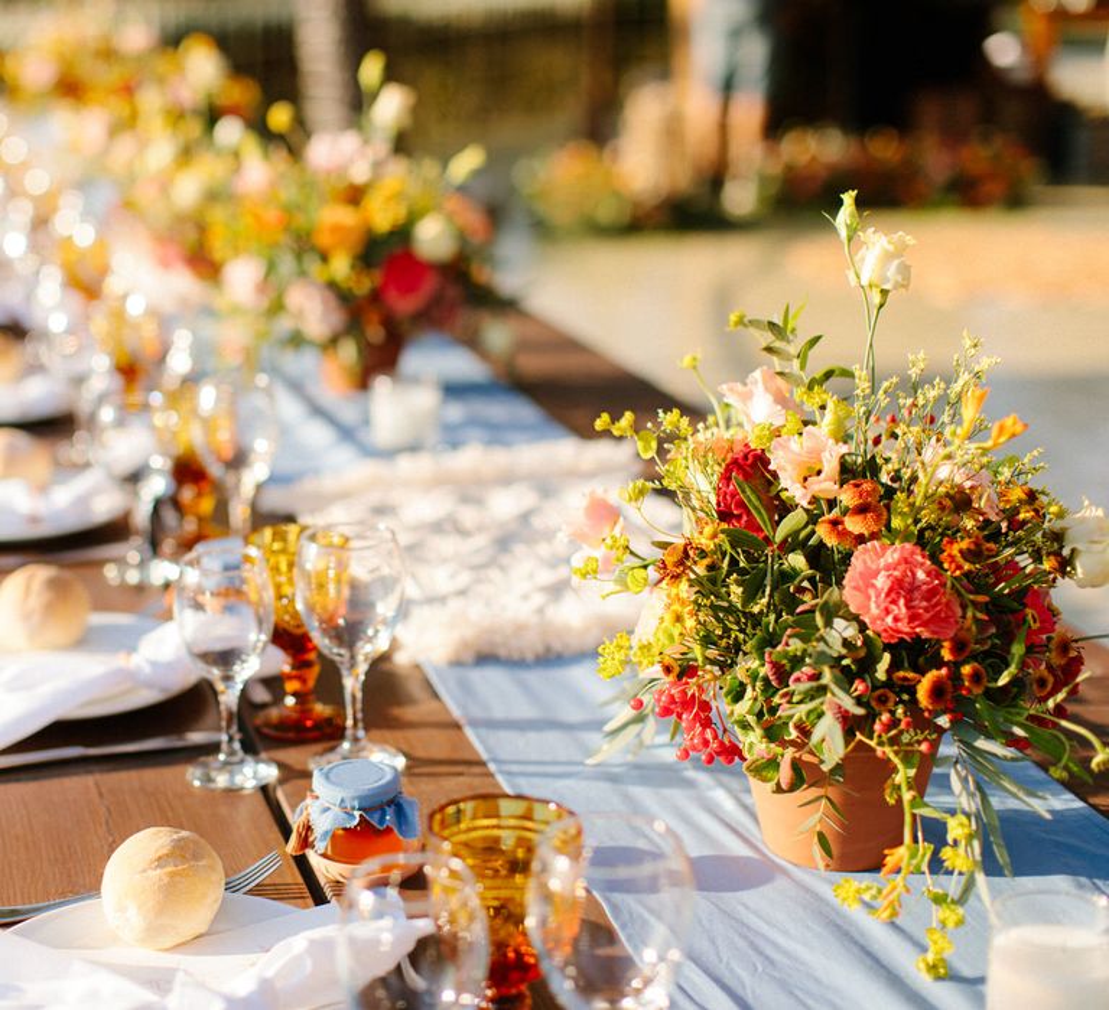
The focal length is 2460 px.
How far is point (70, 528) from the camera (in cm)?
222.0
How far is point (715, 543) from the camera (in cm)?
157.3
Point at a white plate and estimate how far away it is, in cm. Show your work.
Position in the image: (162, 964)
Endpoints: (12, 929), (272, 941)
Size in the image = √((272 − 12)² + (941 − 929)²) = 260 px
Actual size ≈ 15.8 cm
Distance from the camera = focal length × actual size / size in the image = 2460 × 15.8 / 260 = 149.5 cm
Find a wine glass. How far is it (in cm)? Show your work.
Position in the image: (225, 647)
Endpoints: (220, 540), (234, 788)
Size in the image = √((234 − 220)² + (788 − 540)²) = 248 px
Actual size ≈ 17.3 cm
Distance from the camera = focal length × actual size / size in the image = 2460 × 17.3 / 248 = 171.6 cm
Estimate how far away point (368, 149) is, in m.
2.841
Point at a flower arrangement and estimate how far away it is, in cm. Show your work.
Position in the image: (350, 231)
Endpoints: (205, 234), (491, 228)
Size in the image = √((491 − 205)² + (234 − 228)²) = 286 px
Actual size ≈ 32.8 cm
Distance from the camera = focal length × actual size / size in the image = 2460 × 32.8 / 286 = 282.1 cm
